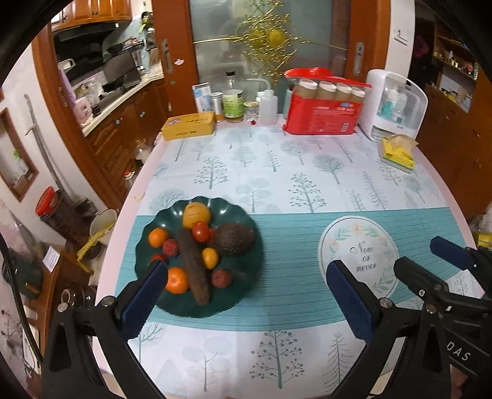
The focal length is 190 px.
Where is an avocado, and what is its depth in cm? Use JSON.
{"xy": [234, 238], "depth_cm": 29.4}
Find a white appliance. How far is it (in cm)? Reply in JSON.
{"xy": [386, 104], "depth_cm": 51.1}
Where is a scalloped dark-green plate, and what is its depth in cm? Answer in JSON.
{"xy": [245, 268], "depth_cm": 30.5}
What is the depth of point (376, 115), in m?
0.487
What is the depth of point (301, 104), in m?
0.478
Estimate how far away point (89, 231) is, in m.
1.016
